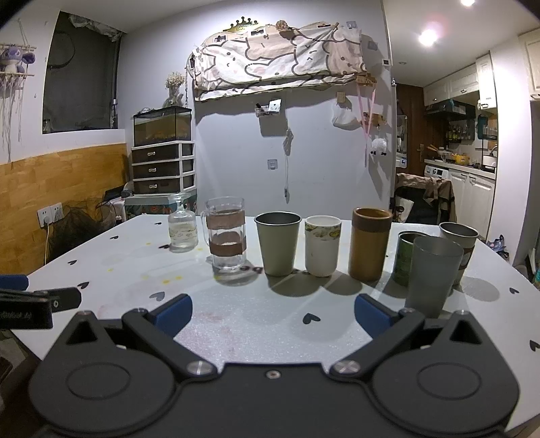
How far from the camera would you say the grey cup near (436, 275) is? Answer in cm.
26.2 centimeters
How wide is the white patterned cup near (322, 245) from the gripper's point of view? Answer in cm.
5.7 centimeters
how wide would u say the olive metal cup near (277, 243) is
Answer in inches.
2.5 inches
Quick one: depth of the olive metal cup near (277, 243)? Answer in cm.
41.3 centimeters
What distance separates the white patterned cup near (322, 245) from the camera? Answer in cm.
40.2 centimeters
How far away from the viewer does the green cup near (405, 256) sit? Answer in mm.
377 millimeters
